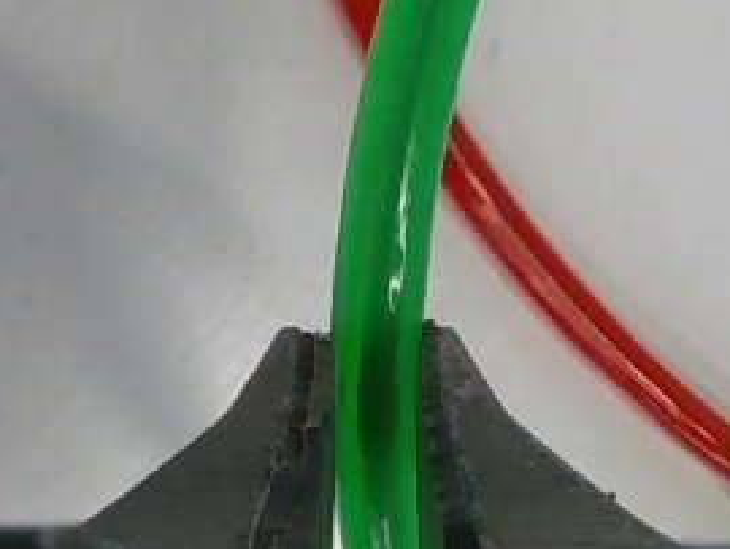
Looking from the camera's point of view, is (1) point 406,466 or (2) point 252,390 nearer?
(2) point 252,390

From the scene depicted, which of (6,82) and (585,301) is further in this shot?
(585,301)

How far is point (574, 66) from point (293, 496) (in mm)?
193

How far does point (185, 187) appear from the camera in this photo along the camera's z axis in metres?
0.229

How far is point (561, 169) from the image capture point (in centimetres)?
26.0

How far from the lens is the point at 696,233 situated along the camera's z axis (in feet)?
0.901

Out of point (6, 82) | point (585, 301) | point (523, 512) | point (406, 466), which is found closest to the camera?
point (523, 512)

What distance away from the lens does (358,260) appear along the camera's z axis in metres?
0.147

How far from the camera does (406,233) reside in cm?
14.5

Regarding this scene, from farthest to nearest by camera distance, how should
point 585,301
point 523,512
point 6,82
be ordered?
point 585,301 → point 6,82 → point 523,512

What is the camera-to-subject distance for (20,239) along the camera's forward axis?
219 millimetres

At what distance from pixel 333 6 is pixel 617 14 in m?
0.075

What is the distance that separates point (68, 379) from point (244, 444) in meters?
0.136

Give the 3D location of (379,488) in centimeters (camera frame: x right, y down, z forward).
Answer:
(0.2, 2.9, 14.7)

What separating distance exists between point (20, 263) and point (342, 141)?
7.4 centimetres

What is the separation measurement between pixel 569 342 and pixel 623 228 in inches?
1.27

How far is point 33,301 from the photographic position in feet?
0.725

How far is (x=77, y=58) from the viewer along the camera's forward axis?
22.0 cm

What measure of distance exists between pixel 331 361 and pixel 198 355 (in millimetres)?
110

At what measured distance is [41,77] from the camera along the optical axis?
21.8cm

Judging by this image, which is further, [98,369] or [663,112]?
[663,112]

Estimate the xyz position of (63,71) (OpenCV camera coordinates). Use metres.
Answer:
(-0.063, -0.042, 0.219)

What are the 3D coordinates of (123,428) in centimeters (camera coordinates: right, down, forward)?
(-5.2, 3.3, 22.9)
